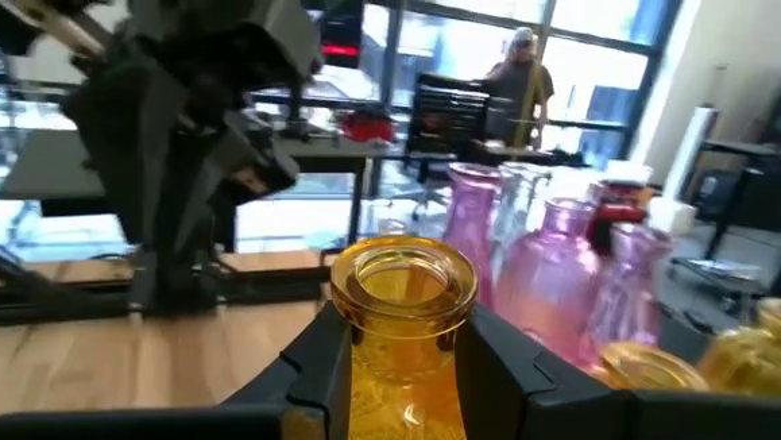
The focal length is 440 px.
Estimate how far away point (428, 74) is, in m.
2.13
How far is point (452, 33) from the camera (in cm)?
369.5
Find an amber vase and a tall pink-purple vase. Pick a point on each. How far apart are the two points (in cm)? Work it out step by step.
Amber vase: at (405, 282), depth ≈ 10.3 cm
Tall pink-purple vase: at (476, 180), depth ≈ 24.0 cm
Gap in the image plane ≈ 7.0 cm
Depth gap = 24.0 − 10.3 = 13.7 cm
Straight-line distance = √(gap in the image plane² + depth gap²) = √(7.0² + 13.7²) = 15.4 cm
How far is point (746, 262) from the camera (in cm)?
288.4
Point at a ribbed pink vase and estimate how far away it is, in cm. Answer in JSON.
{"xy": [626, 312], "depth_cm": 28.4}
